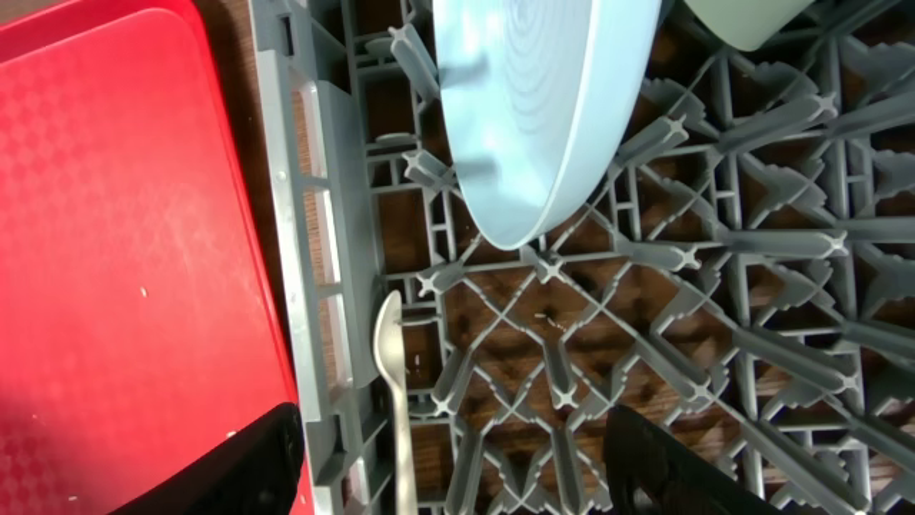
Are the gripper and the pale round plate at (541, 57) aligned to within 0.044 meters? (yes/no) no
Are the gripper and the white spoon at (389, 352) aligned to within 0.05 meters? (yes/no) no
So how far away from us is the pale round plate at (541, 57) in this picture? Roughly is fine. 0.18 meters
